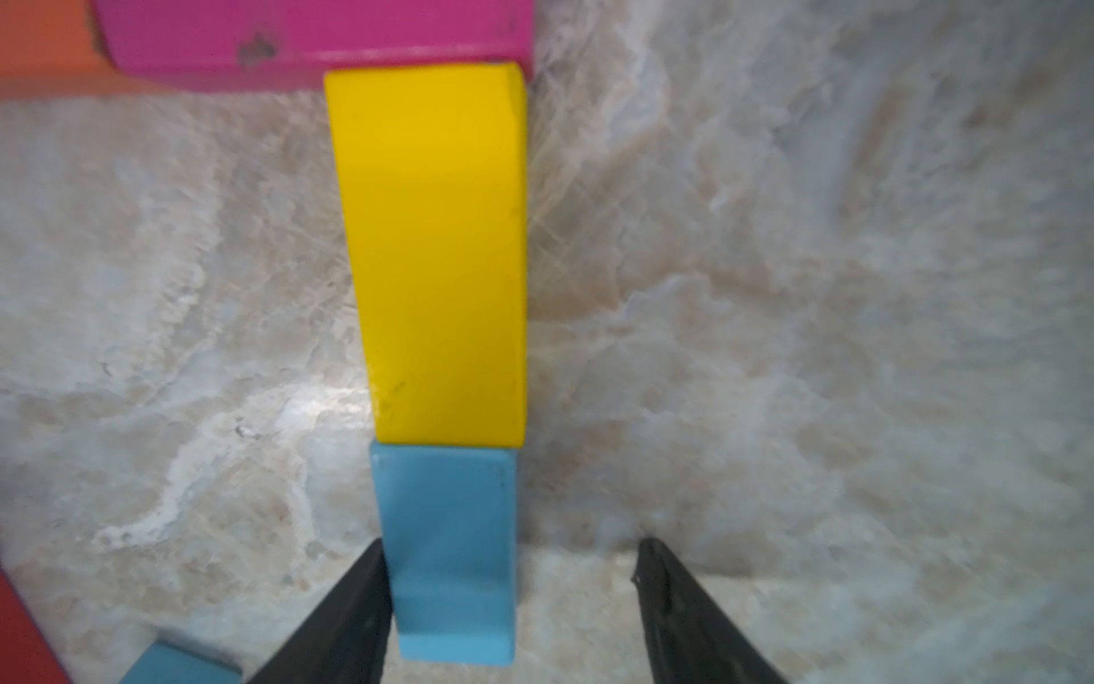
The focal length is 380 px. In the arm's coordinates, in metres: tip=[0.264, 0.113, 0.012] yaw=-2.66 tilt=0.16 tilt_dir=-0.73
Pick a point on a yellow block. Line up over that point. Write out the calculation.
Yellow block: at (439, 249)
Spot straight below the gripper: (525, 560)
Offset right in the picture ~ -0.014 m
Offset up in the picture ~ 0.072 m
Picture right, in the arm's axes = (cos(yaw), sin(yaw)) = (cos(-2.66), sin(-2.66)) = (-0.886, -0.463)
Picture up, in the arm's axes = (-sin(yaw), cos(yaw)) = (0.463, -0.886)
Move = offset right * picture right + offset up * picture up = -0.014 * (-0.886, -0.463) + 0.072 * (0.463, -0.886) = (0.046, -0.057) m
Goal = tip + move = (0.264, 0.113) + (0.046, -0.057) = (0.310, 0.056) m
Distance to move = sqrt(0.046**2 + (-0.057)**2) = 0.073 m
Lined up to begin with (within 0.02 m)? 0.073 >= 0.02, so no
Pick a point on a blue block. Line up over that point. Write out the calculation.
Blue block: at (446, 534)
Spot straight below the gripper: (525, 560)
Offset right in the picture ~ -0.016 m
Offset up in the picture ~ 0.016 m
Picture right, in the arm's axes = (cos(yaw), sin(yaw)) = (cos(-2.66), sin(-2.66)) = (-0.886, -0.463)
Picture up, in the arm's axes = (-sin(yaw), cos(yaw)) = (0.463, -0.886)
Move = offset right * picture right + offset up * picture up = -0.016 * (-0.886, -0.463) + 0.016 * (0.463, -0.886) = (0.022, -0.007) m
Goal = tip + move = (0.264, 0.113) + (0.022, -0.007) = (0.286, 0.106) m
Distance to move = sqrt(0.022**2 + (-0.007)**2) = 0.023 m
Lined up to begin with (within 0.02 m)? 0.023 >= 0.02, so no
